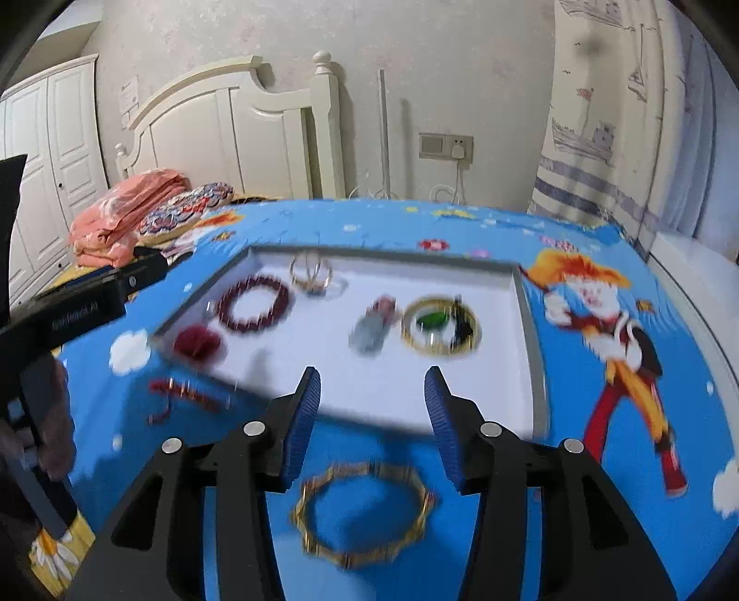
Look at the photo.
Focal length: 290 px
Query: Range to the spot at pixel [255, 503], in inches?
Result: 1.9 in
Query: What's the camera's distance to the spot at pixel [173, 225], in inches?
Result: 26.8 in
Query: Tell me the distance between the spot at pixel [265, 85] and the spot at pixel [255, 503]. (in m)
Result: 1.199 m
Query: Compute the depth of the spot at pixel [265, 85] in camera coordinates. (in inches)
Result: 30.8 in
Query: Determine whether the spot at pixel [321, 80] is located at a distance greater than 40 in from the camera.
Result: No
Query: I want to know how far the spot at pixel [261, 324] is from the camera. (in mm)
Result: 234 mm
